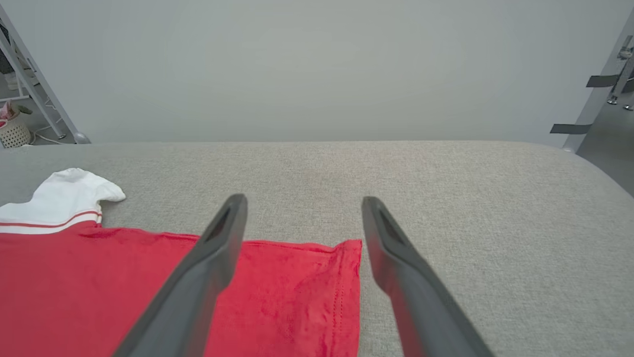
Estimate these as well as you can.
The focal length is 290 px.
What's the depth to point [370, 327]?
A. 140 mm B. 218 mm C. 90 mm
B

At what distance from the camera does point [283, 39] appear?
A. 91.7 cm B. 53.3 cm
B

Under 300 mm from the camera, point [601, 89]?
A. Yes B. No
B

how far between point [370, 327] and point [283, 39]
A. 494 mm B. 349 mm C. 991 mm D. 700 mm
A

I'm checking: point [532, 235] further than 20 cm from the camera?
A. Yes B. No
A

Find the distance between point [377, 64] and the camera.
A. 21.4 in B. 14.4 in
A

